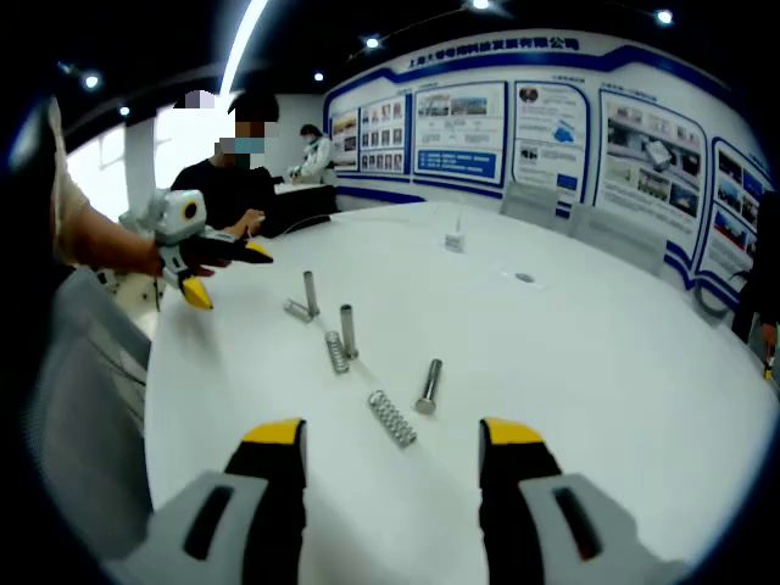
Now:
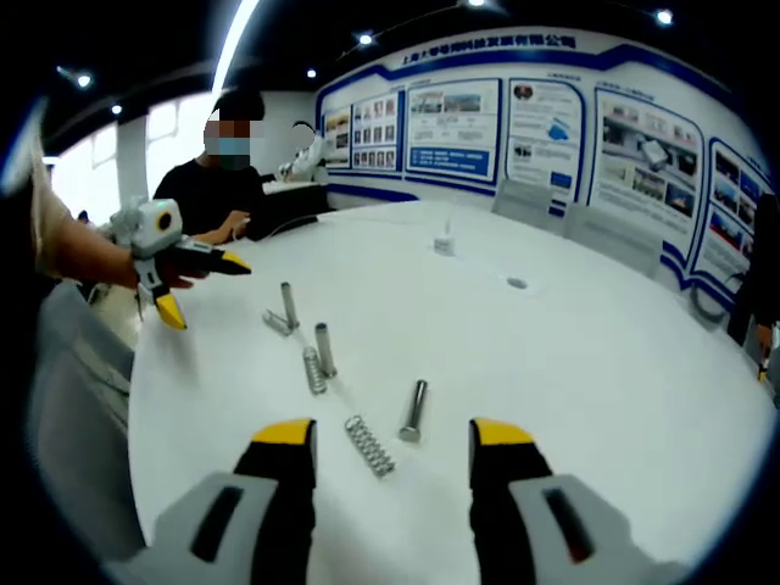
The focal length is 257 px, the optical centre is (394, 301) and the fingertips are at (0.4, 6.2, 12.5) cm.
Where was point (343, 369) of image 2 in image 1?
[363, 352]
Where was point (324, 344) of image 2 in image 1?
[348, 326]
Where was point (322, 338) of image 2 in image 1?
[346, 319]
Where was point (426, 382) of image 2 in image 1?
[440, 362]
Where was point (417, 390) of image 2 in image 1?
[432, 368]
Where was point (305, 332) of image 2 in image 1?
[326, 318]
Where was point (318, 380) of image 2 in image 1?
[341, 361]
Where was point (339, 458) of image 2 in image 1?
[362, 432]
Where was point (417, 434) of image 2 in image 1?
[432, 406]
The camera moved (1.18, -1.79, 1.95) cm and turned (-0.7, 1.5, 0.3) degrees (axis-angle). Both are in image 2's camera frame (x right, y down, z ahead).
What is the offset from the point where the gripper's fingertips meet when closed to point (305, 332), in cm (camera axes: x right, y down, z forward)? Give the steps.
Match in image 1: (326, 318)
Lens distortion: small
With the camera's turn undone = (326, 318) rotated by (0.7, -1.5, -0.3) degrees = (319, 315)
Shift in y = 315 - 332 = -17 px
Pixels from centre = 315 - 301 = 14 px
Depth = (focal length · move down - pixels from centre · move ahead) / shift = (257 · (-1.79) - 14 · 1.95) / (-17) = (-460.03 - 27.3) / (-17) = -487.33 / (-17) = 28.7 cm
Right of the camera ≈ -10.4 cm
Down from the camera ≈ 3.6 cm
From the fingertips = (right, down, depth) - fingertips = (-10.4, 3.6, 28.7) - (0.4, 6.2, 12.5) = (-10.8, -2.6, 16.2) cm
Would the fingertips close on that exact spot? no
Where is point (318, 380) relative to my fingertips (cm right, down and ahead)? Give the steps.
Match in image 1: (341, 361)
Lens distortion: too large to triangulate
Estimated depth ≈ 22.7 cm
Right of the camera ≈ -7.1 cm
Down from the camera ≈ 7.5 cm
From the fingertips = (right, down, depth) - fingertips = (-7.1, 7.5, 22.7) - (0.4, 6.2, 12.5) = (-7.5, 1.3, 10.2) cm
Would the fingertips close on that exact spot? no
